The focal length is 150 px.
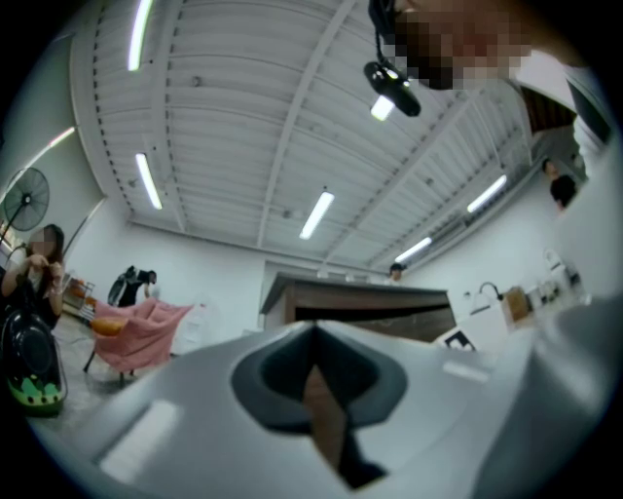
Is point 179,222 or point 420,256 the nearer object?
point 179,222

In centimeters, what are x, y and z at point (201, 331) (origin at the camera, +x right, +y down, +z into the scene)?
(-192.4, 139.5, 196.3)

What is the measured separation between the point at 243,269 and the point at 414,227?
4347 millimetres

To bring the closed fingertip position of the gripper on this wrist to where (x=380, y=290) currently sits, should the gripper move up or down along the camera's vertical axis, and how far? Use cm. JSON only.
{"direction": "down", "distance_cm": 5.8}

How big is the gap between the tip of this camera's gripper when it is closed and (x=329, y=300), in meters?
0.201

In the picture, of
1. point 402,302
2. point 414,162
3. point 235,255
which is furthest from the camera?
point 235,255

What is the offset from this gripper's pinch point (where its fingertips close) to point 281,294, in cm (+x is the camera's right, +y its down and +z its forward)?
(-7.9, 4.7, 21.0)

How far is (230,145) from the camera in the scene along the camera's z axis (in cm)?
168.3

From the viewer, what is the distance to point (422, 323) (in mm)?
380

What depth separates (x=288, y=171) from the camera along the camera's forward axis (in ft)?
6.974

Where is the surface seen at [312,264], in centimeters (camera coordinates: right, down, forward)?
(-0.3, 39.8, 416.9)

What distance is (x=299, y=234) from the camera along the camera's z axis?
3.467 metres

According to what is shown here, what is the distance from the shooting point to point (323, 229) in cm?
335.5

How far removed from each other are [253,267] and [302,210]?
179.9 cm

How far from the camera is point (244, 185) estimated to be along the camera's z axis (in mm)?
2277

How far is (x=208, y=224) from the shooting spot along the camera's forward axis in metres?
2.977

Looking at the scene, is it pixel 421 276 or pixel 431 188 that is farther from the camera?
pixel 421 276

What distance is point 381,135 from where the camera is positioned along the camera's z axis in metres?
1.650

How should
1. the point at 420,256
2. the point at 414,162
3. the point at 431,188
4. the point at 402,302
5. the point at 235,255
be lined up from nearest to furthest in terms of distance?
the point at 402,302 → the point at 414,162 → the point at 431,188 → the point at 235,255 → the point at 420,256

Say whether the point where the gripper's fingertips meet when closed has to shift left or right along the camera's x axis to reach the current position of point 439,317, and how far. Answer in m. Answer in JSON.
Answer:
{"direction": "right", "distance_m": 0.480}

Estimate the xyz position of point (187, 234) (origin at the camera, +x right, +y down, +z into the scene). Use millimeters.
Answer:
(-2989, -390, 2849)

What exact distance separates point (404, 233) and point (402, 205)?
42.49 inches

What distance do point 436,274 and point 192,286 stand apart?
652.5 cm

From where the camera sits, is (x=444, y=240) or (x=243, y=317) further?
(x=444, y=240)

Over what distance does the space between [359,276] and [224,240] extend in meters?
4.135

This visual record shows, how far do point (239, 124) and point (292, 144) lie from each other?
77.5 cm

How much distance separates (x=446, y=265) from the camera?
3538 millimetres
